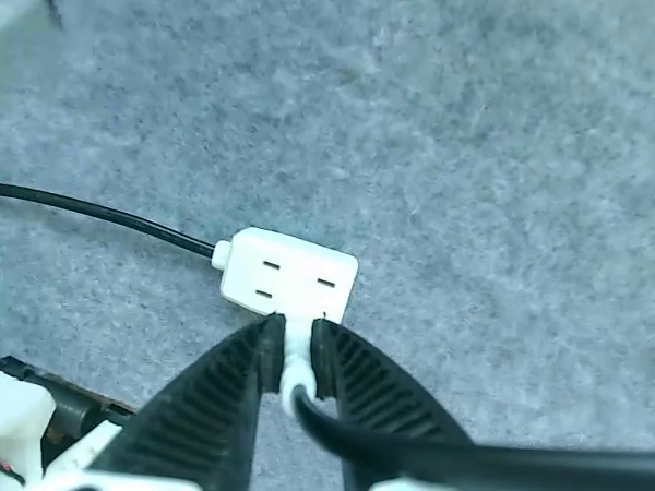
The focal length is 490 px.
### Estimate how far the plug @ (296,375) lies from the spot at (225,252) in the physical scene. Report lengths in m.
Looks like 0.095 m.

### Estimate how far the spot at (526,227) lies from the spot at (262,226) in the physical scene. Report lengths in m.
Looks like 0.104 m.

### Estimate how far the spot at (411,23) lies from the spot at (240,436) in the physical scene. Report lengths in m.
Looks like 0.157 m.

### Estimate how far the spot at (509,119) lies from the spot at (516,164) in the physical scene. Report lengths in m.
Looks like 0.017 m.

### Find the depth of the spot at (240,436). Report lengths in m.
The depth is 0.091 m.

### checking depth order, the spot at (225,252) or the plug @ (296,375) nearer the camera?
That's the plug @ (296,375).

